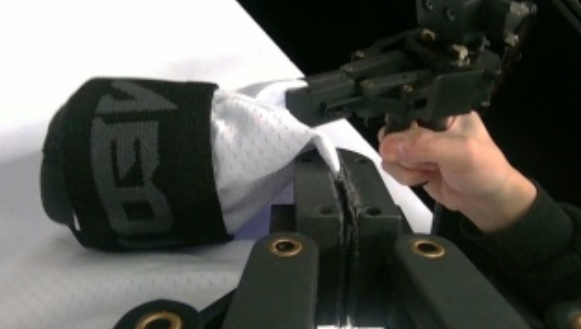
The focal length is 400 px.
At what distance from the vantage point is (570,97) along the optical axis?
99.9cm

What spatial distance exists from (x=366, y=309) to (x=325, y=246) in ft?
0.05

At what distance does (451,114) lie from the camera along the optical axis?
0.822ft

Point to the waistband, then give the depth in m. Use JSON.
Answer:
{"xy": [132, 162], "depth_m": 0.132}

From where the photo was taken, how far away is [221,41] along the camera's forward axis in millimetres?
372

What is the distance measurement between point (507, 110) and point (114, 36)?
1.05 m

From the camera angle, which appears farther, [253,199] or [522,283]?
[522,283]

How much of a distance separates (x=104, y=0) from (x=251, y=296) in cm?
29.8

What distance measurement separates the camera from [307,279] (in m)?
0.06

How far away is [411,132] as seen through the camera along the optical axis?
10.68 inches

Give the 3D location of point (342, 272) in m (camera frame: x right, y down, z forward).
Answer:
(0.010, 0.021, 0.080)

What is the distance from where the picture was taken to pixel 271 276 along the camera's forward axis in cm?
6.3

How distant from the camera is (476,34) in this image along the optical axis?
9.55 inches

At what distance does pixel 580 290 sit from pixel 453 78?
0.23 meters

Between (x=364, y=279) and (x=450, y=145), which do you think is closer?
(x=364, y=279)

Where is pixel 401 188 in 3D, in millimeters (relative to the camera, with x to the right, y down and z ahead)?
(126, 27, 453)

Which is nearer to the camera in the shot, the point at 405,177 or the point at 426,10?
the point at 426,10

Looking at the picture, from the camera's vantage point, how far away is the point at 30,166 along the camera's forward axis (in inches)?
7.19
